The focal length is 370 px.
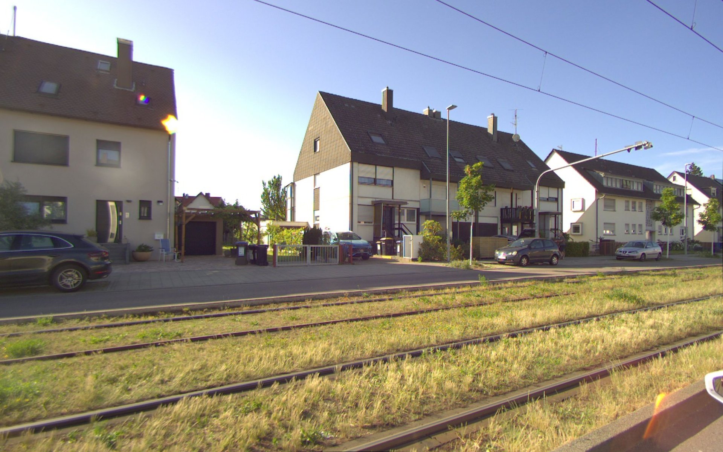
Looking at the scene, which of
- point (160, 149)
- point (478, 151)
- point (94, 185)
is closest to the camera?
point (94, 185)

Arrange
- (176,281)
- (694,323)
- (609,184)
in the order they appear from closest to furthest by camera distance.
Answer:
1. (694,323)
2. (176,281)
3. (609,184)

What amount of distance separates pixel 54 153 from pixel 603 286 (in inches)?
888

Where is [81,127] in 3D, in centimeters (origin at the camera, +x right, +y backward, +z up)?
(-1341, -1761, 461)

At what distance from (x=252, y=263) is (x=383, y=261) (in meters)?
6.31

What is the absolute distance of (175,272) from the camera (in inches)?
522

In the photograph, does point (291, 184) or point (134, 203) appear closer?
point (134, 203)

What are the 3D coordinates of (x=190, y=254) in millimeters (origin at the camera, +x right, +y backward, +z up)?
(-9936, -21221, -1393)

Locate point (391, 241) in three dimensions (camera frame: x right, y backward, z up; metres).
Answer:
(1.80, -24.44, -0.80)

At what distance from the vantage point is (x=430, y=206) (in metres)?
27.5

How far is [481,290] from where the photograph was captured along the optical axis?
954cm

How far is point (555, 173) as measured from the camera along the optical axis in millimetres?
37643

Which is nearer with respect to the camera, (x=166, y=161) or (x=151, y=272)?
(x=151, y=272)

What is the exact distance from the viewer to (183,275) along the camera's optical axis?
12.9m

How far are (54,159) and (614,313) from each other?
2220 centimetres

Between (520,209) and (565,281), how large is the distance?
22945 millimetres

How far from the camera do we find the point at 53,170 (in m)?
17.1

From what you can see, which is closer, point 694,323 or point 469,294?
point 694,323

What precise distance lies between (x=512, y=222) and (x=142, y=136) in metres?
29.2

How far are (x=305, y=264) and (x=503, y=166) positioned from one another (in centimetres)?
2378

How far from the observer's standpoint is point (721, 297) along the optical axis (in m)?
8.52

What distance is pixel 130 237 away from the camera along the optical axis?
18590 mm

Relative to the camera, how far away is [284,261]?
55.0 ft
